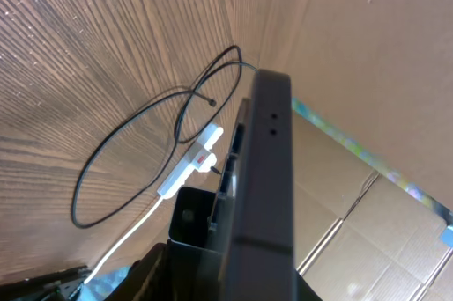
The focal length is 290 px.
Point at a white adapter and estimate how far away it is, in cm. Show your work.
Position in the image: (198, 159)
Edge pixels: (168, 198), (222, 129)
Size in the image = √((222 − 168)² + (198 − 129)²) = 88 px
Real size ≈ 20.4 cm
Distance = focal length × real size / size in the image = 290 × 20.4 / 88 = 67.2 cm
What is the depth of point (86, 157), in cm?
34.7
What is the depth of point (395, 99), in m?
0.684
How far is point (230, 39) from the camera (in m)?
0.440
